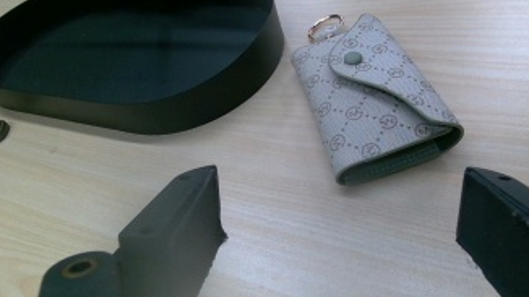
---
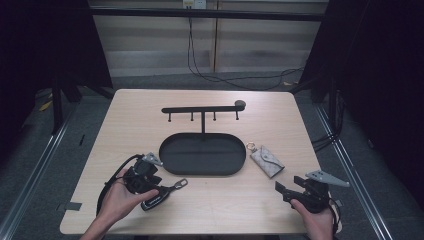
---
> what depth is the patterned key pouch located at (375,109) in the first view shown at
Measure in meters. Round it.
0.18 m
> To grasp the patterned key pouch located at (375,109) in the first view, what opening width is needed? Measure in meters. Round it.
0.06 m
